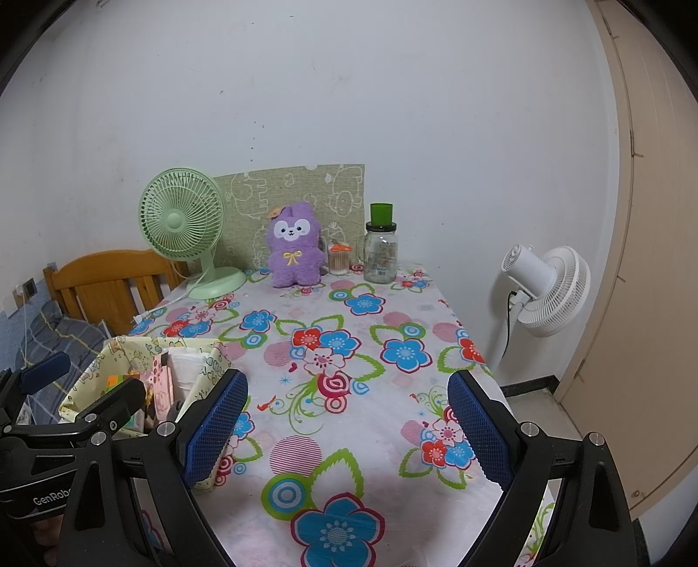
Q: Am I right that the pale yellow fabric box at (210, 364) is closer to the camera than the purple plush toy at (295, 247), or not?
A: Yes
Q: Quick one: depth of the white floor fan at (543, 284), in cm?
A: 60.4 cm
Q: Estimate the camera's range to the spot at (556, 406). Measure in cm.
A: 100.6 cm
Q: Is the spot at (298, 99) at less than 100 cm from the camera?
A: Yes
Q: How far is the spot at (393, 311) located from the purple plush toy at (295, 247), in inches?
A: 10.9 in
